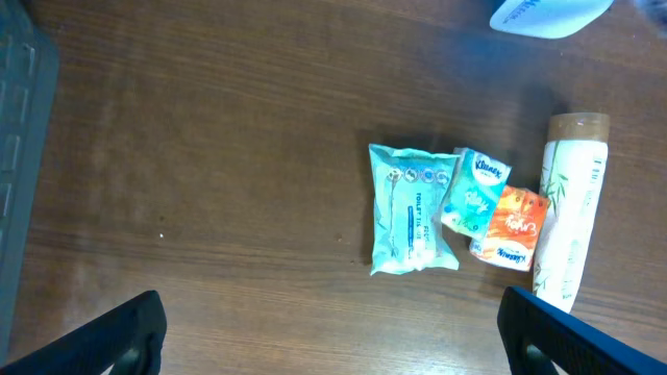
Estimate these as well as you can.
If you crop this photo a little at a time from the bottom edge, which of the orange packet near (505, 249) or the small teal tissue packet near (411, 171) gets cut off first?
the orange packet

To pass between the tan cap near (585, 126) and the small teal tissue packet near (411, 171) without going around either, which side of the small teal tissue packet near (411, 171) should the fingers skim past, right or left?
right

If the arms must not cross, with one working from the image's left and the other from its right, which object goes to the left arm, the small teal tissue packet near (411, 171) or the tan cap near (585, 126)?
the small teal tissue packet

